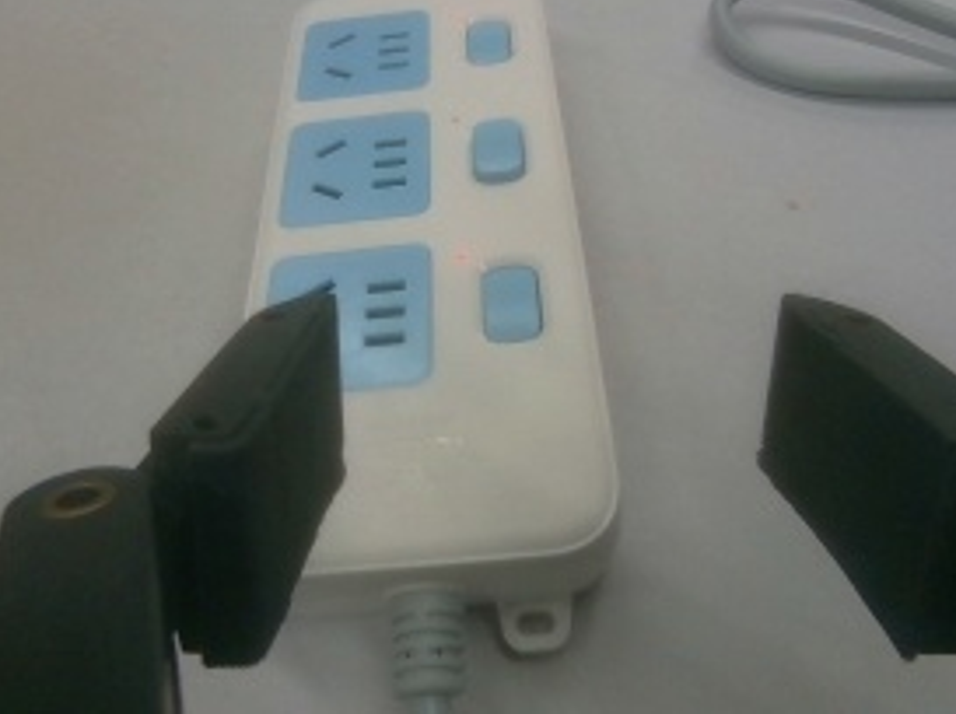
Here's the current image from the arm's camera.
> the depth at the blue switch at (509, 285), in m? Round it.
0.15 m
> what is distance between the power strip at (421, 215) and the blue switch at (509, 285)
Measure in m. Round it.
0.03 m
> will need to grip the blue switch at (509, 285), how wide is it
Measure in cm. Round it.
1 cm
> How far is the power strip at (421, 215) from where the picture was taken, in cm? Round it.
17 cm
